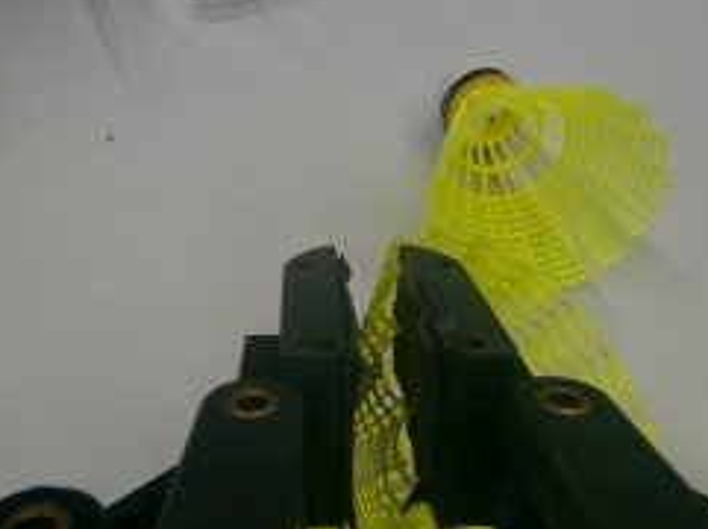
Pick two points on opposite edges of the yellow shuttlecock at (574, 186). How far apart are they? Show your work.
Actual span ~ 6.8 cm
Edge pixels: (439, 162), (656, 202)
Span in pixels = sqrt((656 - 439)**2 + (202 - 162)**2) = 221 px
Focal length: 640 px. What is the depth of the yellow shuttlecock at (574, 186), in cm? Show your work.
Depth = focal length * actual span / span in pixels = 640 * 6.8 / 221 = 19.7 cm
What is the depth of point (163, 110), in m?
0.237
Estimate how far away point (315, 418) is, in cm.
7.9
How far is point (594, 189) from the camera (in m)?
0.193
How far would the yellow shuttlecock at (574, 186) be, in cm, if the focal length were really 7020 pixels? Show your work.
Depth = focal length * actual span / span in pixels = 7020 * 6.8 / 221 = 216.0 cm
